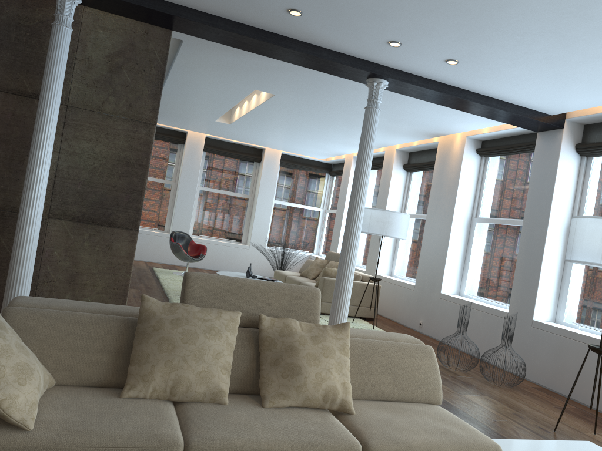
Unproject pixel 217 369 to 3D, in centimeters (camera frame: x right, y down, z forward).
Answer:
(-40, 69, 248)

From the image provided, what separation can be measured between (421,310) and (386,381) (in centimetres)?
528

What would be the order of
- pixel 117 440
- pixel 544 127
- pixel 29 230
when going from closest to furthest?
pixel 117 440, pixel 29 230, pixel 544 127

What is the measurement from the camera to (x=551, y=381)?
5573mm

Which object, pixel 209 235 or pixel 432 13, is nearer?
pixel 432 13

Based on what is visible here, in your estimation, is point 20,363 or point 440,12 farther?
point 440,12

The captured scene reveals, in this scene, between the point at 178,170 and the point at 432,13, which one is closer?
the point at 432,13

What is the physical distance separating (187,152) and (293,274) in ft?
12.8

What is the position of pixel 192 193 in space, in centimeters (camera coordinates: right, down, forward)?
(-244, -72, 1170)

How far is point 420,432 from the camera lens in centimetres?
253

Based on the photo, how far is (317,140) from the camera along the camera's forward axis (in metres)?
9.97

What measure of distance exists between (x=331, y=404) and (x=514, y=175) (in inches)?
217

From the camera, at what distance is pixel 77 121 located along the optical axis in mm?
4647

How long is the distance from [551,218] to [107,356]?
519 centimetres

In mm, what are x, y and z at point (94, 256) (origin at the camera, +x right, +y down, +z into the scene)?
(-1883, 281, 4750)

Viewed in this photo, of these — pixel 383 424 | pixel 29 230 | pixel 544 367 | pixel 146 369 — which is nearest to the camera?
pixel 146 369

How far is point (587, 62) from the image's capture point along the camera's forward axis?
14.0 ft

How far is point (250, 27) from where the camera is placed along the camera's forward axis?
4.69 metres

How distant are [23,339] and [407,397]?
79.0 inches

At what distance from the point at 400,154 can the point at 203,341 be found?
25.3 feet

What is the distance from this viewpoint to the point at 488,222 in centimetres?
739

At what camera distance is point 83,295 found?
4734 millimetres

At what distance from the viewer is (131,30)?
4760 mm
